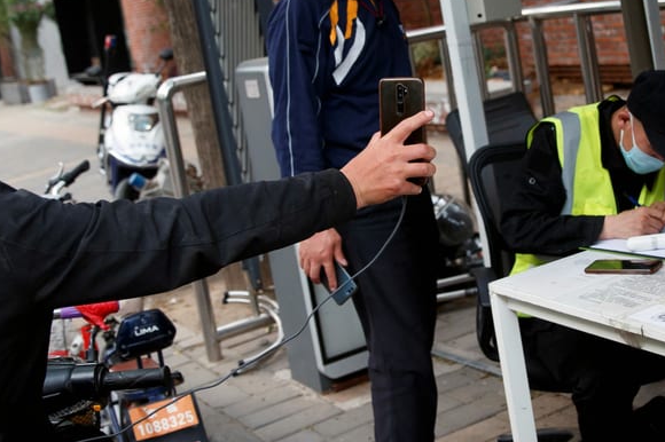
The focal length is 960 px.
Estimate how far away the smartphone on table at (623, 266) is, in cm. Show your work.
Opposite edges: (586, 267), (661, 266)
Physical size ≈ 21.2 cm
Size in the image = √((661 - 586)² + (267 - 266)²) = 75 px
Depth = focal length · physical size / size in the image = 960 · 21.2 / 75 = 271.4 cm
